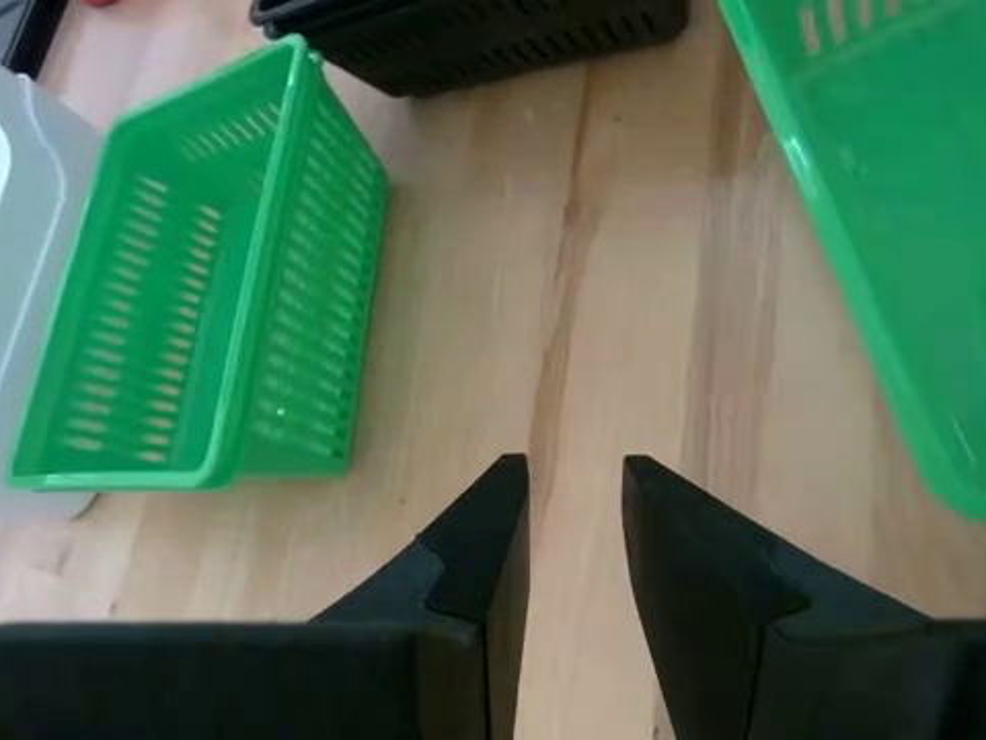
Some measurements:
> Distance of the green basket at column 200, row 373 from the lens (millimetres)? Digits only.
291
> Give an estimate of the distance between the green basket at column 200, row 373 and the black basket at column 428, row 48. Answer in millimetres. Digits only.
166
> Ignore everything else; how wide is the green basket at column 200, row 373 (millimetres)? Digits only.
120
